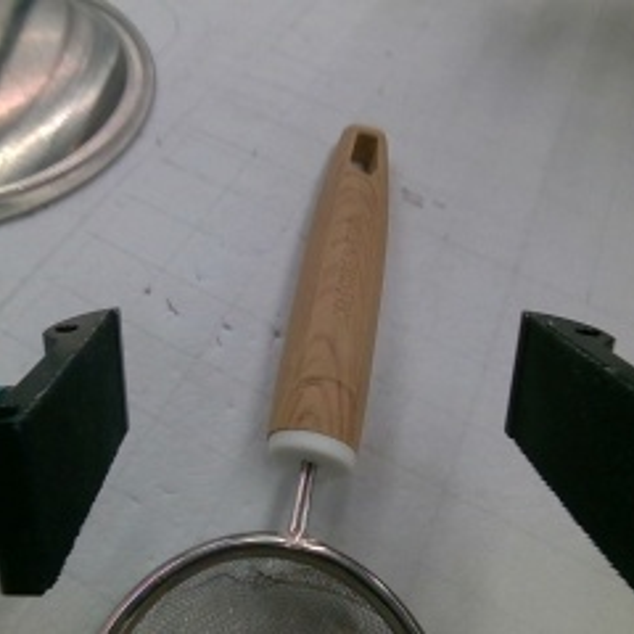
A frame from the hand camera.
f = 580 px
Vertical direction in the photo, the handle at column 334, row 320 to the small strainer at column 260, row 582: down.
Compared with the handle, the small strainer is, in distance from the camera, closer.
